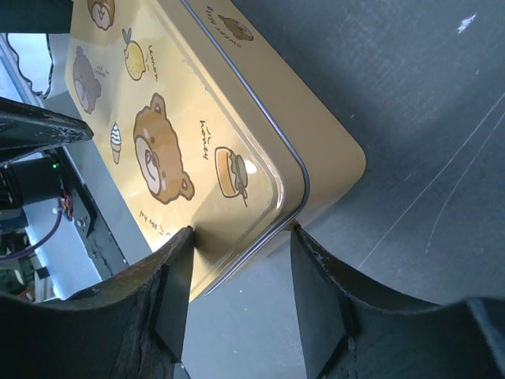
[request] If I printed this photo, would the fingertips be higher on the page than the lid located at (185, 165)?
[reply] No.
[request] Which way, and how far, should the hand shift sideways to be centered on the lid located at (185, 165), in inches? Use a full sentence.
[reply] Measured sideways from the fingers, the position of the lid located at (185, 165) is 1.1 in to the left.
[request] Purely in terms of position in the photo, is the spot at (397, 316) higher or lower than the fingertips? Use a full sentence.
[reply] In the photo, the spot at (397, 316) appears lower than the fingertips.
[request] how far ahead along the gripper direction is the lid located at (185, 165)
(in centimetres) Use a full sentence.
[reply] In the gripper's forward direction, the gap from the tips to the lid located at (185, 165) measures 2.0 cm.
